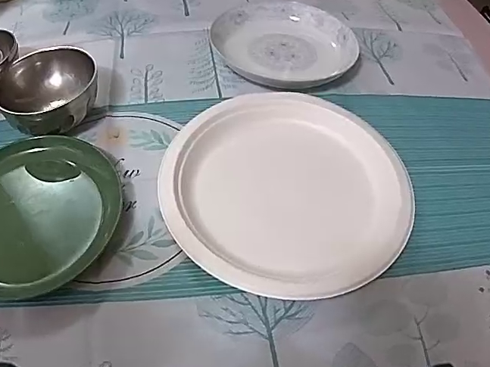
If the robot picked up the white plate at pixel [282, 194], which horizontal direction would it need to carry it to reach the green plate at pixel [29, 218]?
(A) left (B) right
A
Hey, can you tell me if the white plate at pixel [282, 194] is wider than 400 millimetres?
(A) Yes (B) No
B
